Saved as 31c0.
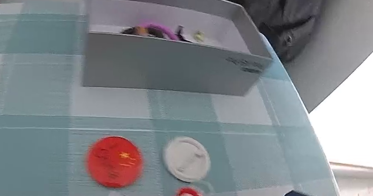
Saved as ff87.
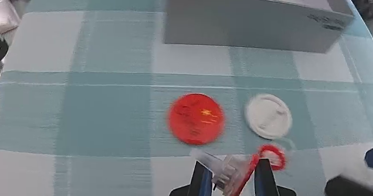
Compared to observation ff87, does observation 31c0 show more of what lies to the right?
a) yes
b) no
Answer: a
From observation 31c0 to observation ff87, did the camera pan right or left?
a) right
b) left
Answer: b
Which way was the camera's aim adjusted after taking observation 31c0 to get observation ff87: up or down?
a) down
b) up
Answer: a
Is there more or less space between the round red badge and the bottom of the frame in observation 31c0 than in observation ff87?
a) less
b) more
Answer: a
